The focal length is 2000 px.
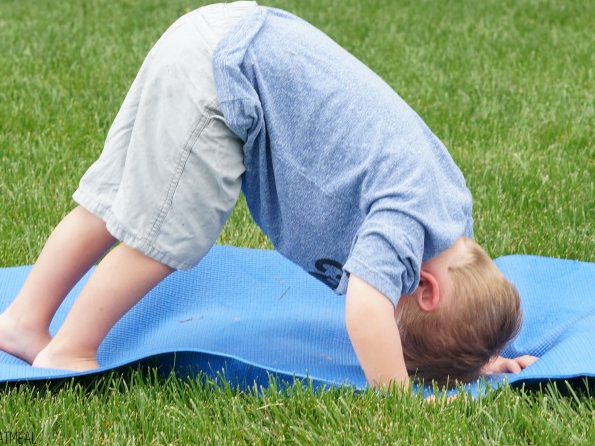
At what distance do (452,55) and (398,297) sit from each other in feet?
22.3

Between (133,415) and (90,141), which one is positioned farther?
(90,141)

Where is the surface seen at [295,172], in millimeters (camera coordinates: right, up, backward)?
(-4, 112, -4443)

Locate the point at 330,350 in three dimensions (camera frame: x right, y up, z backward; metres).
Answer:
(0.08, -0.32, -5.02)

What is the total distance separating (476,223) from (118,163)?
1.90m

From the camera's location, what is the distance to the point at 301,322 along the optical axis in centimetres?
530

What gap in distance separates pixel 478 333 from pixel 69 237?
41.9 inches

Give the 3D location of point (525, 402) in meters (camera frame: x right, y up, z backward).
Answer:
(0.47, -0.37, -4.12)

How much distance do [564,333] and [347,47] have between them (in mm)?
6573

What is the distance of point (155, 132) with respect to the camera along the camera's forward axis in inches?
179

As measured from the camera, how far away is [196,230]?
4547mm

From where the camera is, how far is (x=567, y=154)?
25.6 feet

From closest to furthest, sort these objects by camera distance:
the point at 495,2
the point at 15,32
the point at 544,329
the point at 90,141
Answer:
the point at 544,329
the point at 90,141
the point at 15,32
the point at 495,2

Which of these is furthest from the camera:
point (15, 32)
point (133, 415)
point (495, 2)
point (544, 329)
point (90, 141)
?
point (495, 2)

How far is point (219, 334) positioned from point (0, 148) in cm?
280

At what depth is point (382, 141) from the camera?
4362 millimetres

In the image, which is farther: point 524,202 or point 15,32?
point 15,32

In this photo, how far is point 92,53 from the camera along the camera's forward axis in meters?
10.6

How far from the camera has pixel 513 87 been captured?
9777mm

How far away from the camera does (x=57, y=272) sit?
486 cm

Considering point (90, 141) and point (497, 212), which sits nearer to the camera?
point (497, 212)

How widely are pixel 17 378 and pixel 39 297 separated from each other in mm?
605

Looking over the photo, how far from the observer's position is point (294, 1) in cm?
1444
